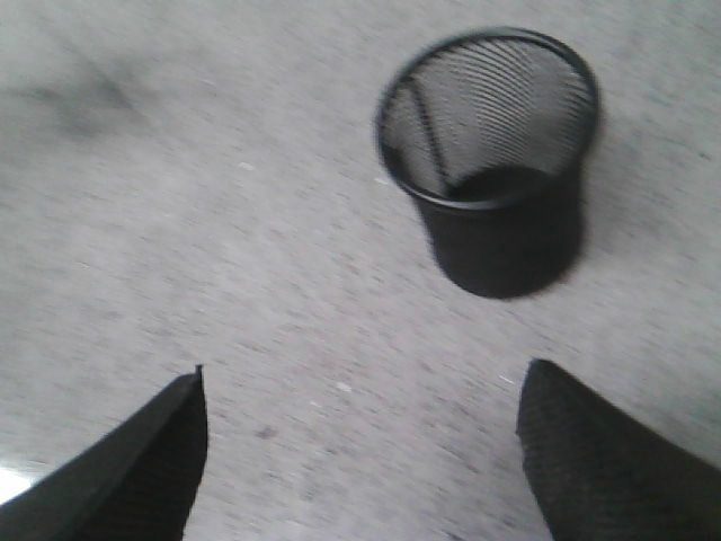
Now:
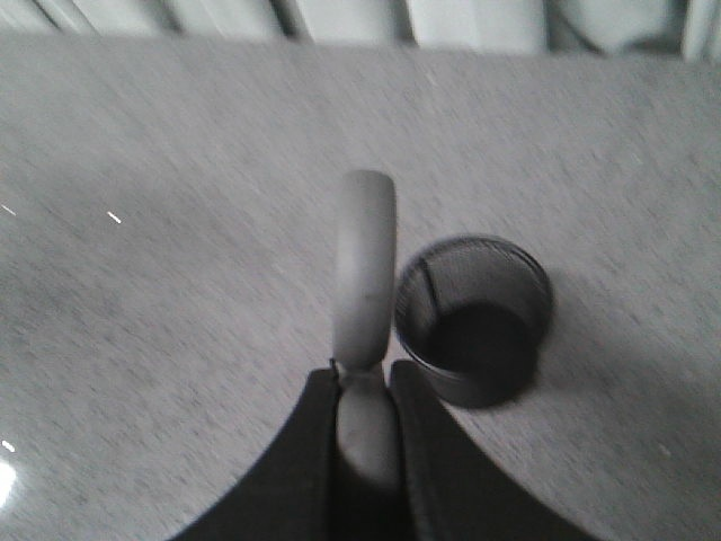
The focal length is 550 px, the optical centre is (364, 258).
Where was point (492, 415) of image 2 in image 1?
[534, 300]
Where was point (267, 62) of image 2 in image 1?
out of view
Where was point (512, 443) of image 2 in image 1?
[565, 335]
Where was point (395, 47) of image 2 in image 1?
out of view
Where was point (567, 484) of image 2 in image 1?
[651, 375]
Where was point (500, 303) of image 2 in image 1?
[524, 166]
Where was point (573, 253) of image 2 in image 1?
[610, 92]
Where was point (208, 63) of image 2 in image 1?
out of view
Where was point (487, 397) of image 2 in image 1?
[524, 274]
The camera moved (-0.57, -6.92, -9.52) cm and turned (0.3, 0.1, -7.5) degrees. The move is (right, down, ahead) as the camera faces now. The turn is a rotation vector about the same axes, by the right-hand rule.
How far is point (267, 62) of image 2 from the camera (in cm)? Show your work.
Match in image 1: out of view, so can't triangulate
Estimated depth ≈ 59.6 cm
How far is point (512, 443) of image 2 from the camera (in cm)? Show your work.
Match in image 1: (565, 335)
Lens distortion: small
Corrected for the turn = (565, 335) rotated by (-0.3, -0.1, 7.5) degrees = (552, 363)
Disparity in y = 363 − 443 = -80 px
Pixels from centre = 363 − 258 = 105 px
Depth = (focal length × move down − pixels from centre × move ahead) / disparity = (550 × (-6.92) − 105 × (-9.52)) / (-80) = (-3806 − (-999.6)) / (-80) = -2806.4 / (-80) = 35.1 cm
